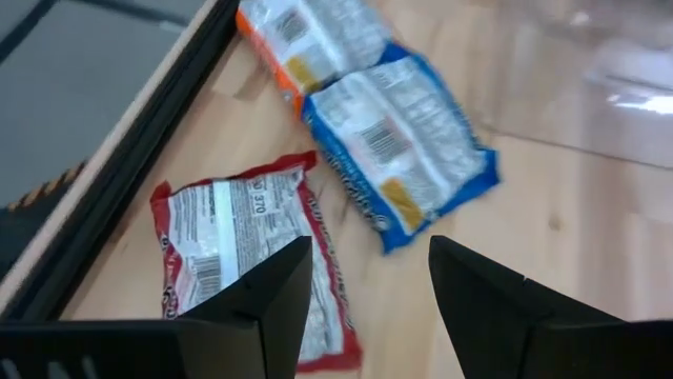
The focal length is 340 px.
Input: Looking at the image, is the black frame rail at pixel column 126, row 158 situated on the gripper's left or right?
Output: Left.
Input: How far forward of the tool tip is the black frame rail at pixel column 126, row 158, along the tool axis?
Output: 168 millimeters.
